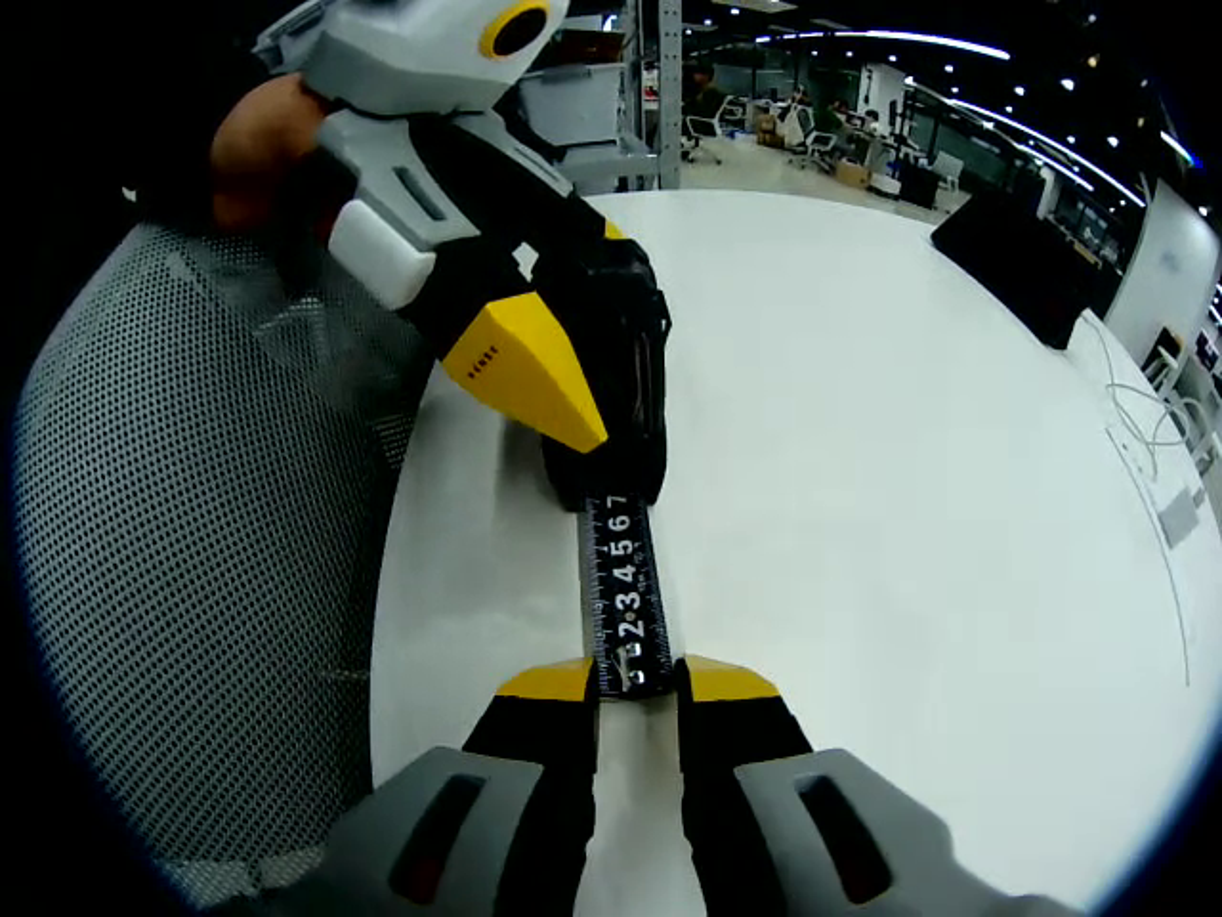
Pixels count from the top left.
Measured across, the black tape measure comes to 2.5cm.
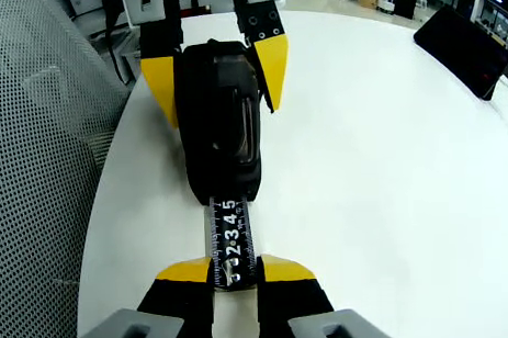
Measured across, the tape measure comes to 2.3cm.
